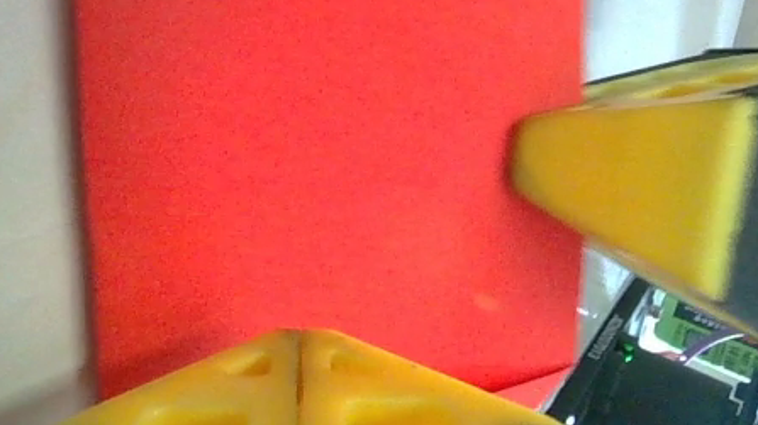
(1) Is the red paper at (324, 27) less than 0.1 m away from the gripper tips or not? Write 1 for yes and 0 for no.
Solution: 1
